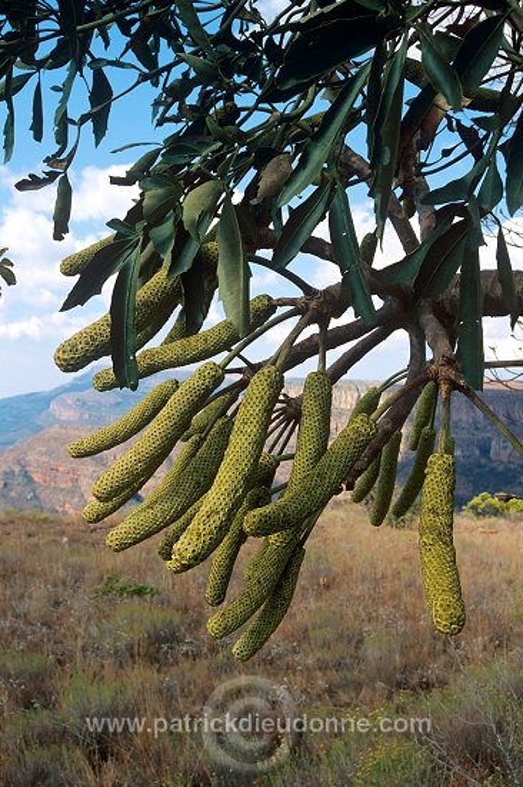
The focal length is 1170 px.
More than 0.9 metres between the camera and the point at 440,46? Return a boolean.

false

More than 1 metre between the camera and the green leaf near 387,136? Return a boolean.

false

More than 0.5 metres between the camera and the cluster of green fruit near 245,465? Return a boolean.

true

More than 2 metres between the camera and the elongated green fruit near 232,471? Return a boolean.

false

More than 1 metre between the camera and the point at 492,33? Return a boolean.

false

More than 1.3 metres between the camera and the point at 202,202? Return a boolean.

false

